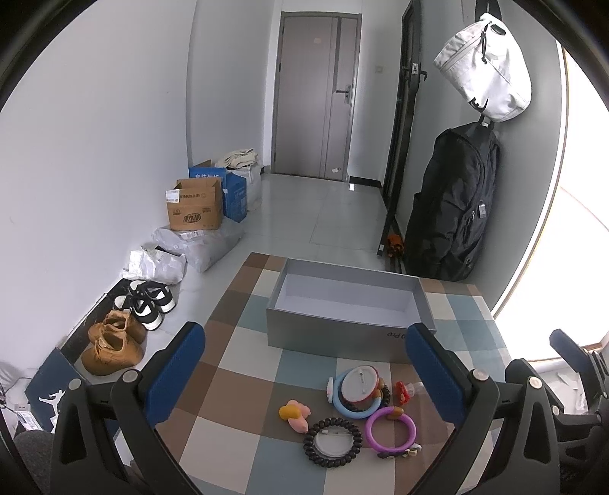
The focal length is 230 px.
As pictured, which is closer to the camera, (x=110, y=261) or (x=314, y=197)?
(x=110, y=261)

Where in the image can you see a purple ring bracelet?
[390,428]

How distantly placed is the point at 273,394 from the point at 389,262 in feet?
3.590

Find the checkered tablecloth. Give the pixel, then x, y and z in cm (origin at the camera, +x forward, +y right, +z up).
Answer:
(244, 366), at (23.0, -6.4, -11.5)

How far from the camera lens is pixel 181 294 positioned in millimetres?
876

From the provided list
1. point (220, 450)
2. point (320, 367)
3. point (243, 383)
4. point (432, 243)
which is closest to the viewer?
point (220, 450)

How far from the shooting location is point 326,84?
6.195ft

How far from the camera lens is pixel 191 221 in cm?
103.3

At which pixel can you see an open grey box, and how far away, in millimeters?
[343, 301], 321 millimeters

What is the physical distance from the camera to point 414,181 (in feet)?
3.819

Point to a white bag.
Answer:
[487,65]

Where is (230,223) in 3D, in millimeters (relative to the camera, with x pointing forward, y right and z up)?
(1204, -391, 195)

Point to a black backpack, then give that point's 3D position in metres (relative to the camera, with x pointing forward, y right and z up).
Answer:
(453, 206), at (0.449, 0.344, 0.123)

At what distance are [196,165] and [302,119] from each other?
1.406 meters

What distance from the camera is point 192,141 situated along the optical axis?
1.157 m

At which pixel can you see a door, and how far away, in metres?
(316,95), 1.975 metres

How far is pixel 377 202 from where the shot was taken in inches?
78.32

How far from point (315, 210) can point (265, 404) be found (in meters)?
1.602

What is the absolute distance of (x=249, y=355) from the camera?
0.243 m

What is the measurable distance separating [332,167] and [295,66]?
3.985 ft

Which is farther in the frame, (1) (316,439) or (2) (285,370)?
(2) (285,370)

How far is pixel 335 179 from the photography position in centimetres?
246.2

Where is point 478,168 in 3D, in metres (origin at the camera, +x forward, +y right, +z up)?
(0.373, 0.378, 0.198)
